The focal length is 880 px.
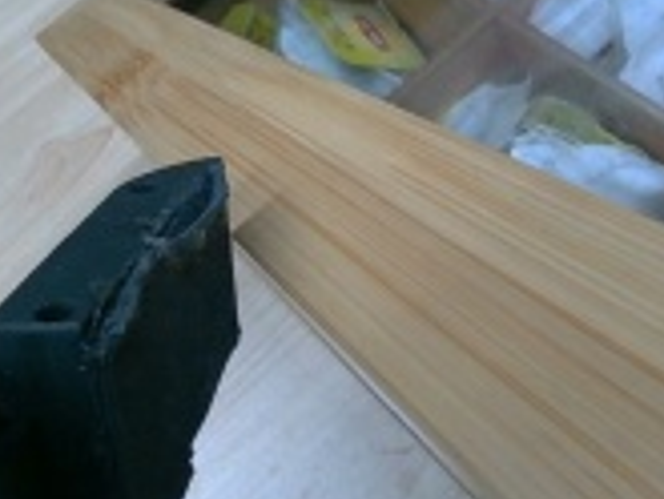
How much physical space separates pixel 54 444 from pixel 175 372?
0.014m

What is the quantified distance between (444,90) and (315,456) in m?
0.106

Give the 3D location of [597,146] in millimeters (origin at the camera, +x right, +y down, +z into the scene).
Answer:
(56, -22, 180)

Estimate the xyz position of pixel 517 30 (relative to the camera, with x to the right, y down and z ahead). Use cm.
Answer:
(4.2, -4.9, 19.2)

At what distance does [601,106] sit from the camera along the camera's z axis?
181 mm

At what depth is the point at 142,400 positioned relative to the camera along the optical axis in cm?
8.5

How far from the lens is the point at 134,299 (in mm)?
84

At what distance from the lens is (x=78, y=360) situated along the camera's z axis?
7.8 centimetres

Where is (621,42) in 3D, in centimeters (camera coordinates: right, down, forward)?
(6.4, -4.6, 18.7)

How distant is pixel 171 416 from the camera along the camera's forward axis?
9.0 cm

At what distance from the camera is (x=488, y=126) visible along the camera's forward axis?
0.189 metres

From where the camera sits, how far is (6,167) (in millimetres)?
336

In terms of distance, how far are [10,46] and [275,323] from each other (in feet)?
0.609

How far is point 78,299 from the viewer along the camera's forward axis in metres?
0.082

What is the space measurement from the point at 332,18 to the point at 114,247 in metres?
0.156

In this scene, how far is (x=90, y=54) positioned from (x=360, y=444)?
0.120 m

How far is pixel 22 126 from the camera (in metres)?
0.344
